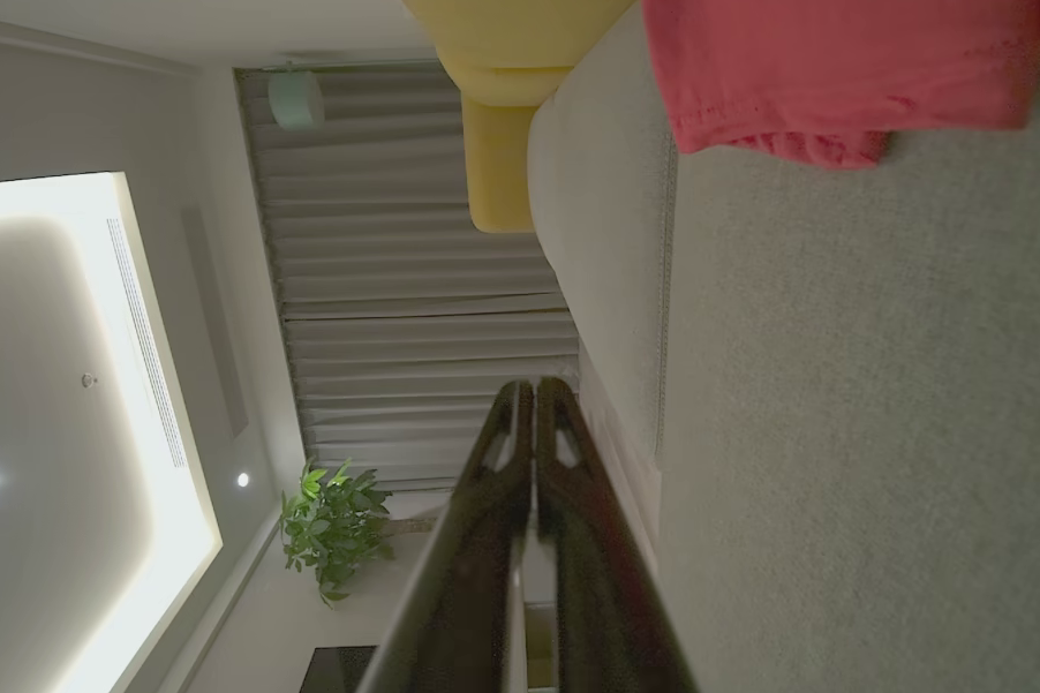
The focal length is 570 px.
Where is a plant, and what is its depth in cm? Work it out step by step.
Pixel: (336, 516)
Opposite edges: (300, 482), (366, 559)
Apparent size = sqrt((366 - 300)^2 + (559 - 482)^2) = 101 px
Actual size ≈ 64.7 cm
Distance = focal length * actual size / apparent size = 570 * 64.7 / 101 = 365.1 cm
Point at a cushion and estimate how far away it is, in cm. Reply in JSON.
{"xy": [602, 158], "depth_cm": 71.2}
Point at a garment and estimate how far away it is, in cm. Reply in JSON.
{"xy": [858, 10], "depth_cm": 13.4}
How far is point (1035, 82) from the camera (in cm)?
10.7
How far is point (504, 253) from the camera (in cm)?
376.1
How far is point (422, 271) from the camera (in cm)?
378.3
